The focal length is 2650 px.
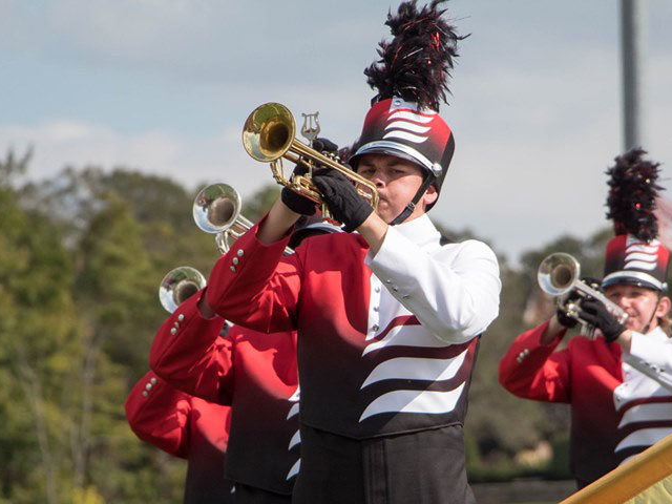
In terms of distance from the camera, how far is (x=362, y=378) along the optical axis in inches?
322

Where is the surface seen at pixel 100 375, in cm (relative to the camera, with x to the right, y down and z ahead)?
(-711, 372, 8000)

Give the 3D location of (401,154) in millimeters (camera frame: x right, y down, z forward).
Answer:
(213, -315, 8583)

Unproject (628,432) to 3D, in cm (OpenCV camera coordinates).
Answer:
(149, 92, 1342)

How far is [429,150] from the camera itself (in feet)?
28.6

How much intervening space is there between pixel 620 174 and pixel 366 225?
272 inches

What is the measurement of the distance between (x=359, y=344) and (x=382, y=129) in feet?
2.68

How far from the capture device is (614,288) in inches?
555

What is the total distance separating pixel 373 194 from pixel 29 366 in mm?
64117

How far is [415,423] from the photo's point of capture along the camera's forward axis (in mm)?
8090

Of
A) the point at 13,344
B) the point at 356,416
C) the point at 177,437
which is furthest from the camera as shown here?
the point at 13,344

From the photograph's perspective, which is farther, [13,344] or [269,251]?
[13,344]

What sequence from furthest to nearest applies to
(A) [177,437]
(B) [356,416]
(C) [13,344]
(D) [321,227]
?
(C) [13,344], (A) [177,437], (D) [321,227], (B) [356,416]

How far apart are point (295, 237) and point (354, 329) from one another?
1.72 meters

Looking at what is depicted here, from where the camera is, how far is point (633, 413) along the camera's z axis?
44.3 feet

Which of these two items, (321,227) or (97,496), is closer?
(321,227)

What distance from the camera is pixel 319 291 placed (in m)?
8.55

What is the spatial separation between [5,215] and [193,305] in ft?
207

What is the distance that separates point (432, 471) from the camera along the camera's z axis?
26.6 ft

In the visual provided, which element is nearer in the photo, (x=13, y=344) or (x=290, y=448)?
(x=290, y=448)

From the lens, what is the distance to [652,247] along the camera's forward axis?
14.1 meters

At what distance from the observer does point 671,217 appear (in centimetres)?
1624

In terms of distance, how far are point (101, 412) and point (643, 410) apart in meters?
66.7
